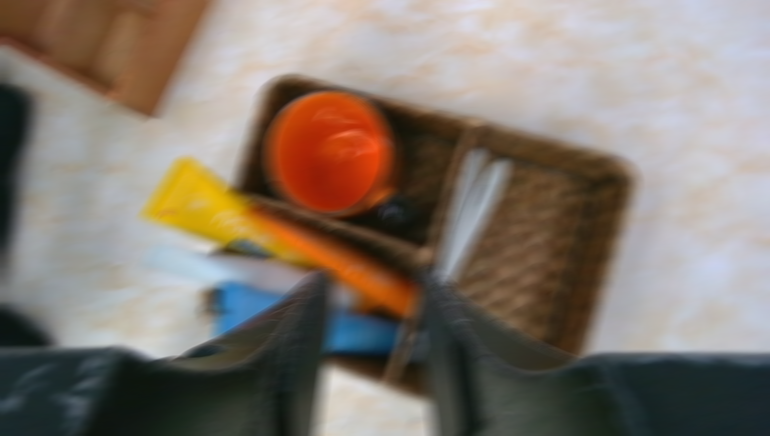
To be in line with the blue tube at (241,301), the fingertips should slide 0.089 m left.
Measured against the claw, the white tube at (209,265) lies left.
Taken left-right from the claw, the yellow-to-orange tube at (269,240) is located 0.081 m left.
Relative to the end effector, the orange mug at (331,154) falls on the left.
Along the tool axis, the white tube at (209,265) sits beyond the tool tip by 0.061 m.
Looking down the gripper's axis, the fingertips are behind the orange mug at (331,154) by 0.186 m.
